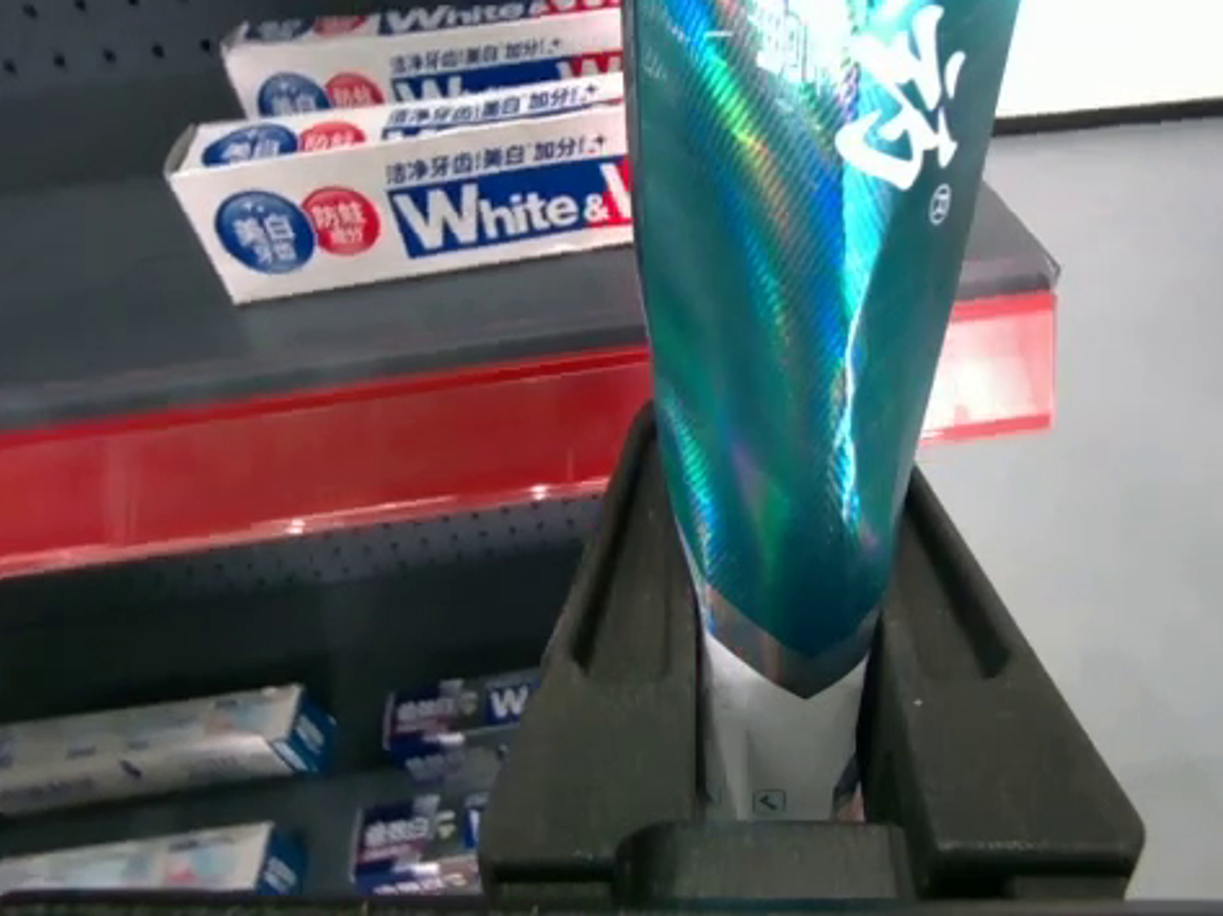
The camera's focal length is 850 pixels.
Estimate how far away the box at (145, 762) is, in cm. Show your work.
Physical size ~ 6.3 cm
Opposite edges: (138, 708), (150, 793)
Size in pixels = sqrt((150 - 138)**2 + (793 - 708)**2) = 86 px
Depth = focal length * physical size / size in pixels = 850 * 6.3 / 86 = 62.3 cm
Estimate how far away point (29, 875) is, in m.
0.52
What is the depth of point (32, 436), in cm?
22.8
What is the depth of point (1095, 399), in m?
1.40
